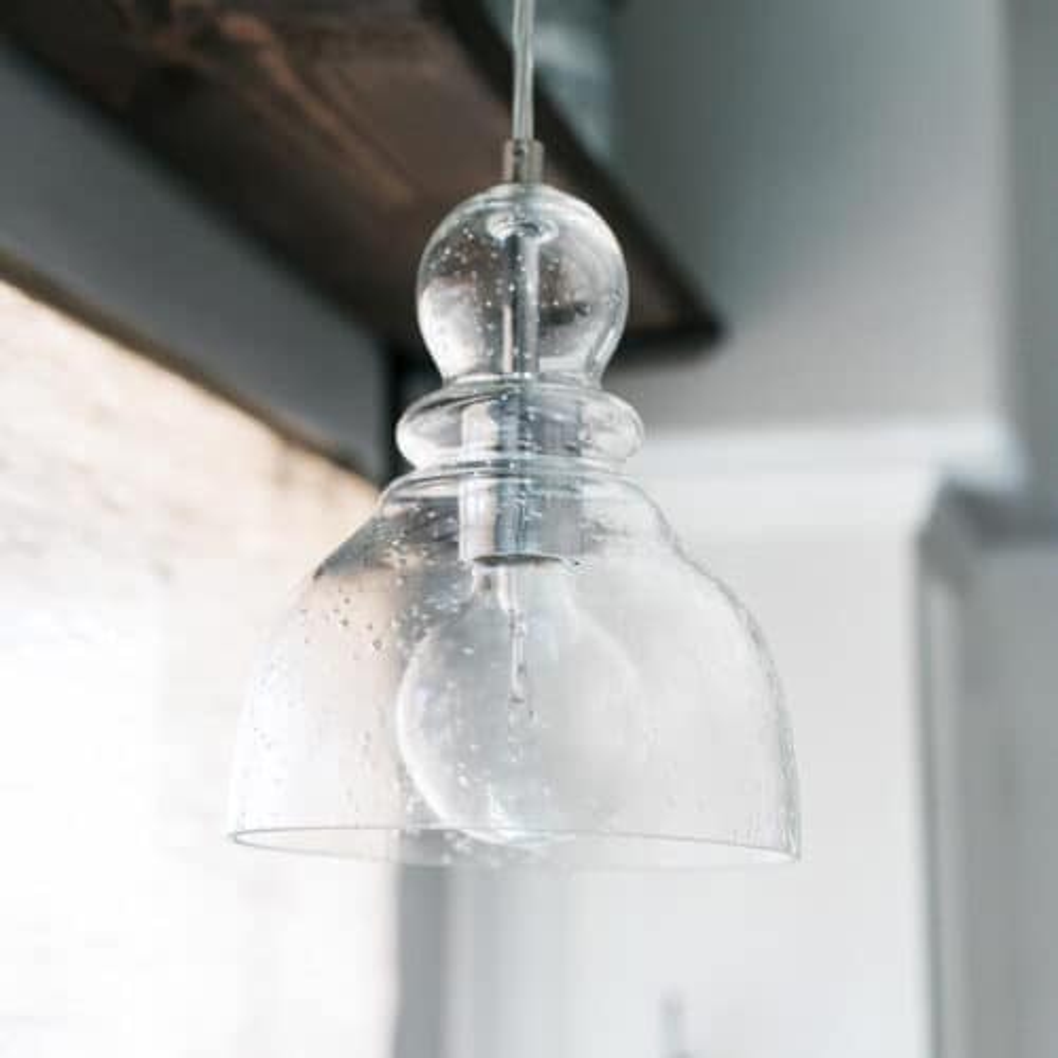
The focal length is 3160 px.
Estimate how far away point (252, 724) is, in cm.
111.8
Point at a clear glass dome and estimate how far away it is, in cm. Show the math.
Position in the image: (517, 610)
Opposite edges: (517, 185), (517, 858)
Apparent span = 858 - 185 = 673 px
Actual span ≈ 23.5 cm
Distance = focal length * actual span / apparent span = 3160 * 23.5 / 673 = 110.3 cm
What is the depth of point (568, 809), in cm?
109.2
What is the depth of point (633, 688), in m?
1.076
